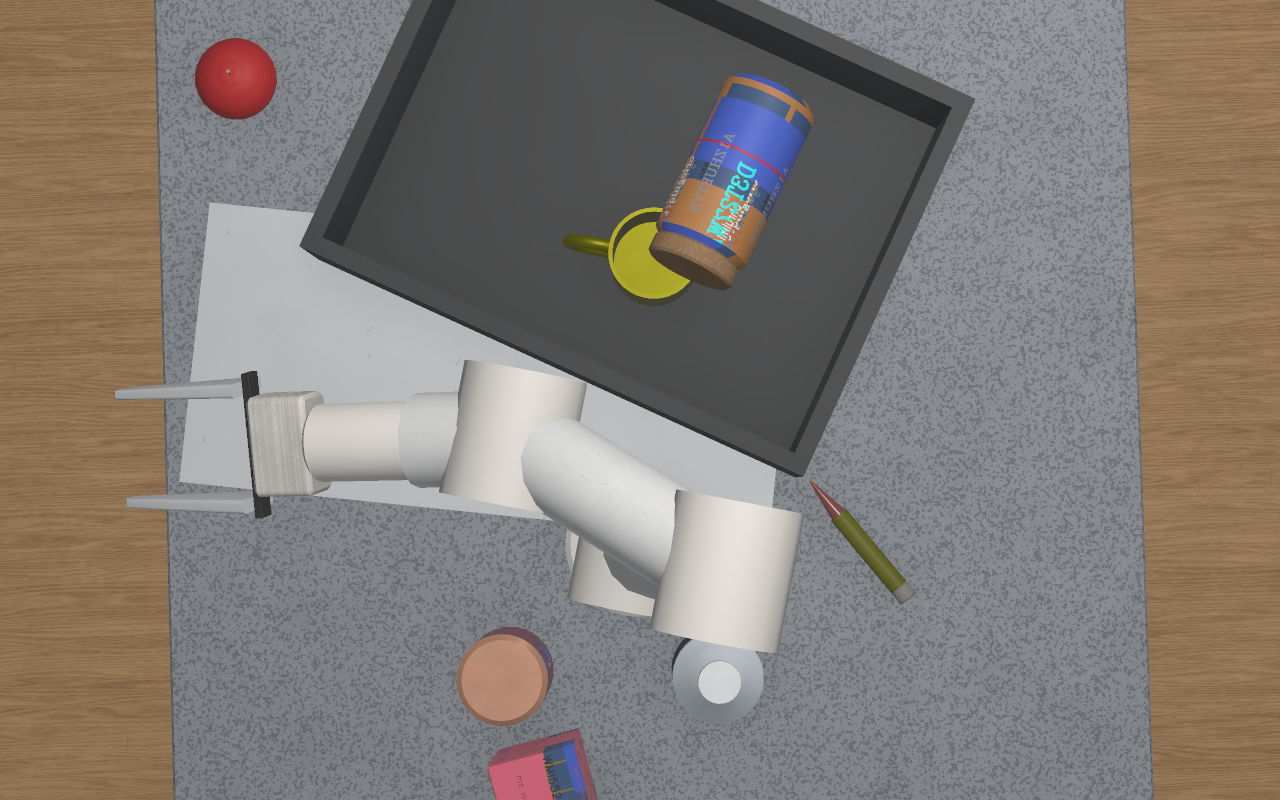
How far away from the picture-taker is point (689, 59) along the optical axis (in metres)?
2.165

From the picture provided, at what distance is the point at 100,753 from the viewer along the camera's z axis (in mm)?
3044

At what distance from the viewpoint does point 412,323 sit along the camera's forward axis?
2162 mm

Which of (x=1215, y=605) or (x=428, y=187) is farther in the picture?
(x=1215, y=605)

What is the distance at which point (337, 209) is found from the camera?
80.89 inches

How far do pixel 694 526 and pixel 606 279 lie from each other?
428 millimetres

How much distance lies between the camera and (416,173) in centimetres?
216.3

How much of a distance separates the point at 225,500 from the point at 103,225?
1178 millimetres

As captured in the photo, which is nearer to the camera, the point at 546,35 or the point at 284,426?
the point at 284,426

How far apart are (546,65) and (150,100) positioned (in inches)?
39.93

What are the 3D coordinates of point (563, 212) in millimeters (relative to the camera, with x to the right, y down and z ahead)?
(-58, -143, 2161)

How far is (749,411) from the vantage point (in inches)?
84.87

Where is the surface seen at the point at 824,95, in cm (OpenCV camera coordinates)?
(14.1, -23.3, 216.3)

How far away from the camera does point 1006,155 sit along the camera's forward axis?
216.5 cm

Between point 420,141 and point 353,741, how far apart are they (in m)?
0.460

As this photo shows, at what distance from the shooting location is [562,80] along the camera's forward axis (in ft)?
7.102
